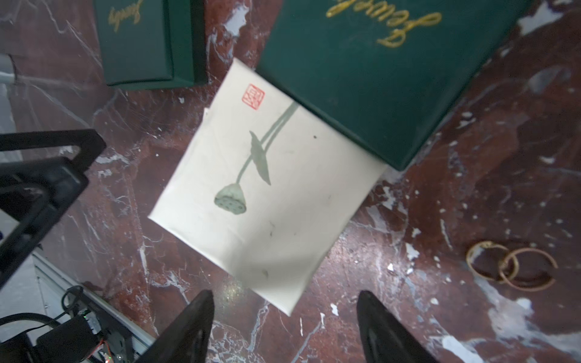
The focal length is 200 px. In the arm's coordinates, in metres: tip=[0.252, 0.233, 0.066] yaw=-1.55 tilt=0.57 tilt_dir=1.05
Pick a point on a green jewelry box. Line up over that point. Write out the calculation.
Green jewelry box: pixel (152, 44)
Going straight down, the gripper lands at: (292, 289)
Error right in the picture ≈ -0.110 m
Error up in the picture ≈ 0.126 m
Picture right, in the arm's axes = (cos(yaw), sin(yaw)) = (cos(-1.55), sin(-1.55)) = (0.021, -1.000)
Picture up, in the arm's axes = (-sin(yaw), cos(yaw)) = (1.000, 0.021)
Move = error right × picture right + error up × picture up = -0.110 × (0.021, -1.000) + 0.126 × (1.000, 0.021) = (0.124, 0.113) m
Goal = tip + move = (0.252, 0.233) + (0.124, 0.113) = (0.376, 0.346) m
Distance to move = √(0.124² + 0.113²) = 0.168 m
Lined up before moving (within 0.02 m)? 0.168 ≥ 0.02, so no
